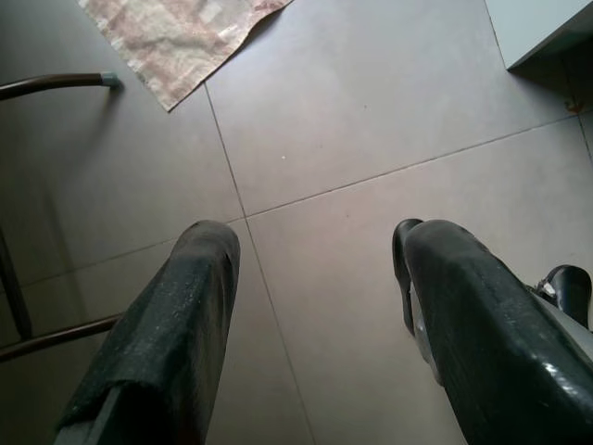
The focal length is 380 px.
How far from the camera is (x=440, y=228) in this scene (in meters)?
0.091

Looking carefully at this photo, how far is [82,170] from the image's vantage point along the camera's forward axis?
71.7 centimetres

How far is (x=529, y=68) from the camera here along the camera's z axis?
1.971 ft

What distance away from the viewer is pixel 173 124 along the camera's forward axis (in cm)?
67.1

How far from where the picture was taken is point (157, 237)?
691 millimetres

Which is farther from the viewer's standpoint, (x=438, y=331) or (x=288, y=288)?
(x=288, y=288)

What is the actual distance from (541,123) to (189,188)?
60.7 centimetres

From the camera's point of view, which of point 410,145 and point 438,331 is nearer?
point 438,331

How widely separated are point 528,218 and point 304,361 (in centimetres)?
45.2

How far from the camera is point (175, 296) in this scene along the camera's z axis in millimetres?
63

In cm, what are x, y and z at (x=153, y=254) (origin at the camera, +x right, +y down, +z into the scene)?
(-27.7, 5.6, 69.5)

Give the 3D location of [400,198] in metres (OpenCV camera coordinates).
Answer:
(0.169, -0.043, 0.633)

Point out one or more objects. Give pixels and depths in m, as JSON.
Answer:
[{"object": "grey floor tiles", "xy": [371, 112], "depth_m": 0.631}]

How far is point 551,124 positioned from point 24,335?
92.7 cm

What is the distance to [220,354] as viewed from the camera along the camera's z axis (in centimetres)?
8.1

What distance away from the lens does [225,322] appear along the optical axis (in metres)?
0.083

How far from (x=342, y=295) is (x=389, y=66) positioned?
0.398 m

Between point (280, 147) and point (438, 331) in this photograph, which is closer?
point (438, 331)
